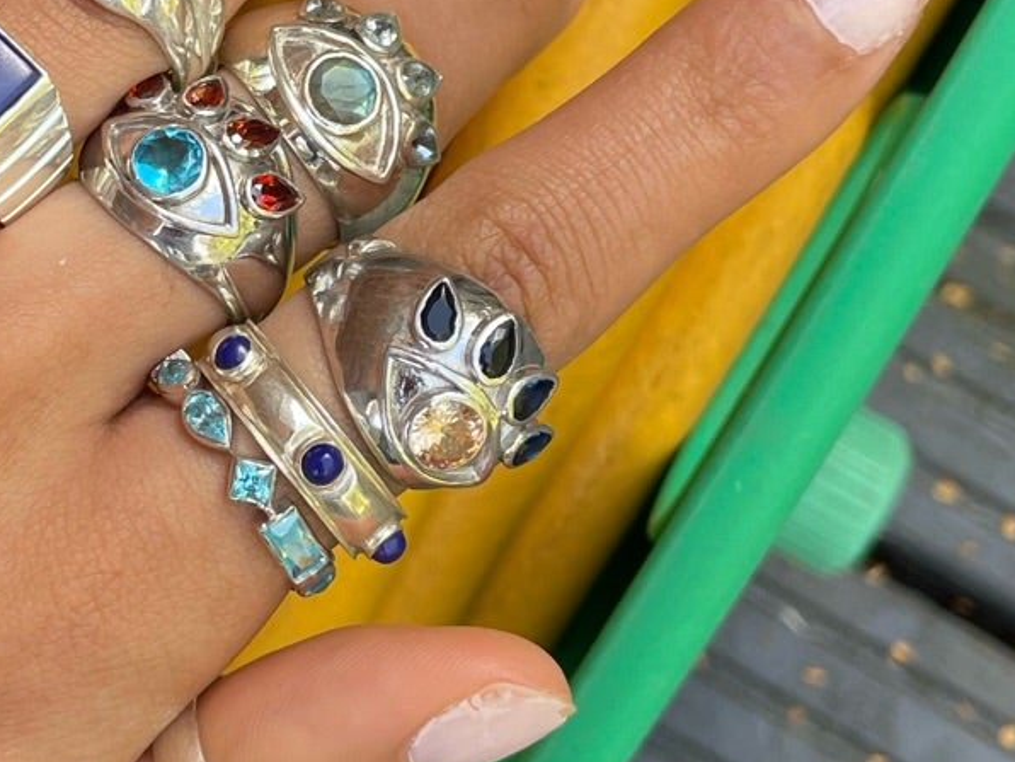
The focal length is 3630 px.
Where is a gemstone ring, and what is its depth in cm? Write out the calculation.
Position in the image: (283, 456)
Opposite edges: (193, 352), (378, 565)
Size in the image = sqrt((378 - 193)**2 + (565 - 352)**2) = 282 px
Real size ~ 2.8 cm
Distance = focal length * real size / size in the image = 3630 * 2.8 / 282 = 36.0 cm
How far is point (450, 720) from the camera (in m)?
0.344
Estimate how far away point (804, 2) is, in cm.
36.3
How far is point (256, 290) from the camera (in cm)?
36.7
